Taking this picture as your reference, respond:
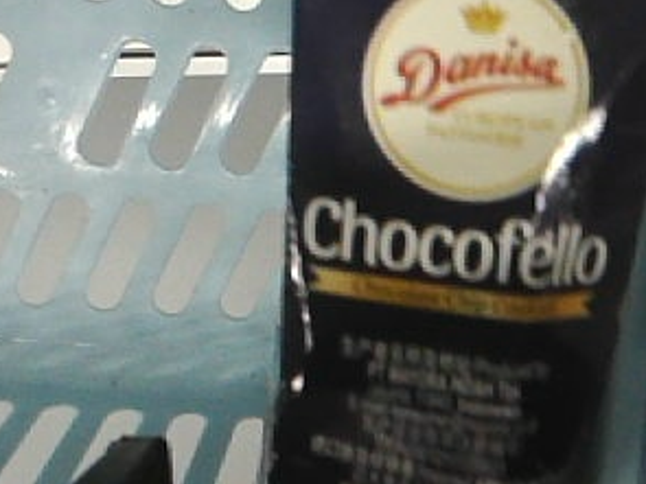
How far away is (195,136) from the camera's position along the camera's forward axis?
10.90 inches

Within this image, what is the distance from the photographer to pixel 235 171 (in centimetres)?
27.9

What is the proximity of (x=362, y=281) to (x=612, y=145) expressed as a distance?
31 mm

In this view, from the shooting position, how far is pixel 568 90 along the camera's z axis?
0.371 feet

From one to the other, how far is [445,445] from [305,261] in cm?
2.7

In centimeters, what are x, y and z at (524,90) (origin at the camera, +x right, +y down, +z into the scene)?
(2.1, -1.6, 11.3)

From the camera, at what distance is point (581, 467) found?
12.5 cm

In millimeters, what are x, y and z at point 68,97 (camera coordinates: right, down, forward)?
(-63, -36, 276)

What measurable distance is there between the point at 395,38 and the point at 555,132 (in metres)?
0.020

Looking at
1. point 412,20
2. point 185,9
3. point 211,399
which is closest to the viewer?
point 412,20

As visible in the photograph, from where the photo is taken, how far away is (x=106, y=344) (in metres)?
0.293

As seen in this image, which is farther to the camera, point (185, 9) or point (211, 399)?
point (211, 399)

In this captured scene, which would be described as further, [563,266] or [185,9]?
[185,9]

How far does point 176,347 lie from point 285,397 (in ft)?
0.563

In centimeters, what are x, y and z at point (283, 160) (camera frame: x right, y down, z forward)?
(-1.0, -2.1, 27.7)

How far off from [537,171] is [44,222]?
0.196 metres

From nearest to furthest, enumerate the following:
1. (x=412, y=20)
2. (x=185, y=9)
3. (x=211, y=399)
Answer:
1. (x=412, y=20)
2. (x=185, y=9)
3. (x=211, y=399)

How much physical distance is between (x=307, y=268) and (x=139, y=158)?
167 mm

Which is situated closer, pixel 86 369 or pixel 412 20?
pixel 412 20

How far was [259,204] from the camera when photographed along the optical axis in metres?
0.281

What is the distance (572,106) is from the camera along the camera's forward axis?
11.4 centimetres

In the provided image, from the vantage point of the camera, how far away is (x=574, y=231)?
117 millimetres

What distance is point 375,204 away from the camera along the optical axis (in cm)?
11.8
